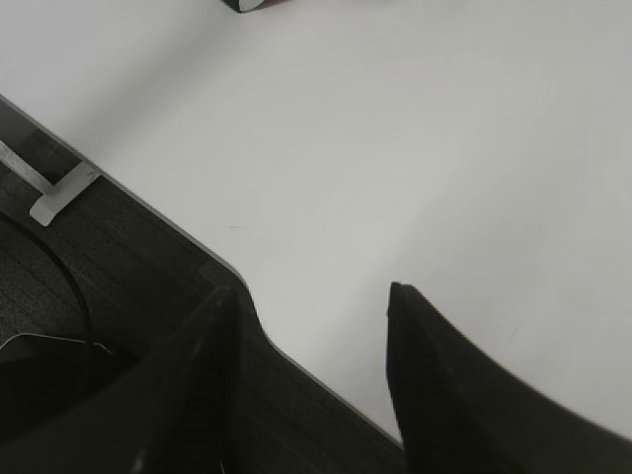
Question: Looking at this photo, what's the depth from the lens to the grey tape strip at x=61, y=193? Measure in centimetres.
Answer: 110.6cm

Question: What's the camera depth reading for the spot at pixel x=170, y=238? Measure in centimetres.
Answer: 109.2cm

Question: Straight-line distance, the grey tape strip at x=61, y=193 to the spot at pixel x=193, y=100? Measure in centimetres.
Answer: 85.5cm

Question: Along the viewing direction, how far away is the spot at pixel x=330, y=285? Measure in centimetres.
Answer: 33.5cm

